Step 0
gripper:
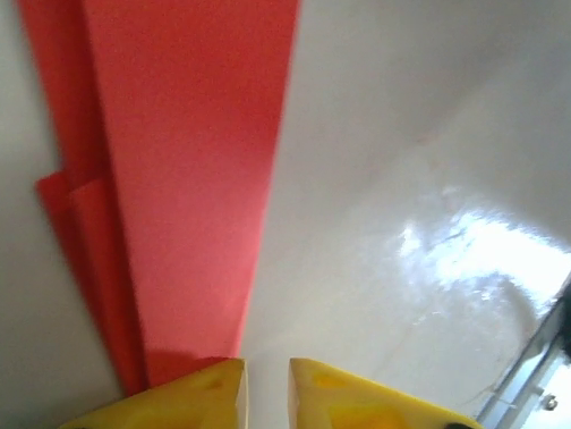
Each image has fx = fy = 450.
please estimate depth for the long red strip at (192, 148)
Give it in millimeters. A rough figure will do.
74mm

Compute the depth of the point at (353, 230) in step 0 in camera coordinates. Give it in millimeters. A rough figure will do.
113mm

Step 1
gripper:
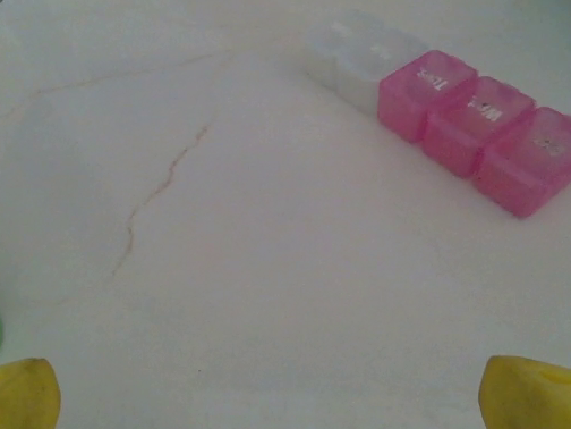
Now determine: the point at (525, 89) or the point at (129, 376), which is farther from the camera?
The point at (525, 89)

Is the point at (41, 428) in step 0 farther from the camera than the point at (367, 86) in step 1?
No

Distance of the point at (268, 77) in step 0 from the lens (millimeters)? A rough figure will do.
82mm

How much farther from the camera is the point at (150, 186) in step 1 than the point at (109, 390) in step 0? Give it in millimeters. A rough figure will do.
138mm

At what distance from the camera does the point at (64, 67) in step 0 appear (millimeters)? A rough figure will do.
59mm

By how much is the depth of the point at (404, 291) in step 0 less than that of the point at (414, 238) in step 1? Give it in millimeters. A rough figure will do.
47mm

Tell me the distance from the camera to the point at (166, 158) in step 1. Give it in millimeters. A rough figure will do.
227mm

